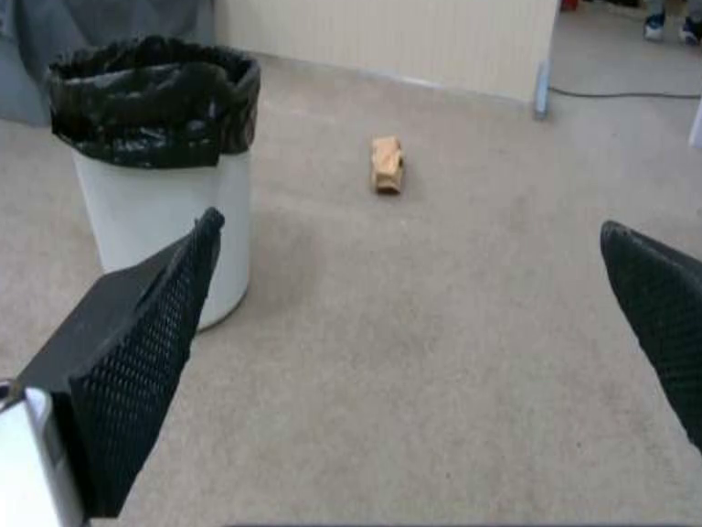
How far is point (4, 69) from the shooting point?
103.8 centimetres

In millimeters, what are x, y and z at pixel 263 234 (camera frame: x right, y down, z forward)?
(-153, -38, 800)

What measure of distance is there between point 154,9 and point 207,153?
3.211ft

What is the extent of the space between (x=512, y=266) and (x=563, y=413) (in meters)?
0.26

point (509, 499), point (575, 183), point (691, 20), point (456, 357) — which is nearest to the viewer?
point (509, 499)

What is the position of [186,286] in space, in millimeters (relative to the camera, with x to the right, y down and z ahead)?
(-34, 4, 96)

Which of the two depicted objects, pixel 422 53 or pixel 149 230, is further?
pixel 422 53

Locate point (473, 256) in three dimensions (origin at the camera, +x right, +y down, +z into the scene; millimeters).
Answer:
(217, -9, 782)

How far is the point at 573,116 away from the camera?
139.1 cm

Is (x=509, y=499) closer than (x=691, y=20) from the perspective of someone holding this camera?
Yes

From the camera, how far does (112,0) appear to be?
1.13 metres

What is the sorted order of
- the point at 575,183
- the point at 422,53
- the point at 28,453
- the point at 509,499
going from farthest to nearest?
the point at 422,53 → the point at 575,183 → the point at 509,499 → the point at 28,453

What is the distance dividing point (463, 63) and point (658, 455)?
1182mm

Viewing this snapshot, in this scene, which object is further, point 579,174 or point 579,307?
point 579,174

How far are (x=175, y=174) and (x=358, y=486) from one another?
1.071ft

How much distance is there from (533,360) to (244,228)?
0.42 metres

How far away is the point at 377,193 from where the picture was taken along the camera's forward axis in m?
0.94

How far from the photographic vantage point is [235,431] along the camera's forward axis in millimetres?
512

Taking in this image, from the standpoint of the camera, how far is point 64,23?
3.280ft

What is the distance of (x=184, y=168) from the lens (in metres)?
0.51

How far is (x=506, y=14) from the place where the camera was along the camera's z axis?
54.38 inches

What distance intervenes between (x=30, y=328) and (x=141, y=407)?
2.170ft

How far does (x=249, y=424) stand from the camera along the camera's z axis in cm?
51.8
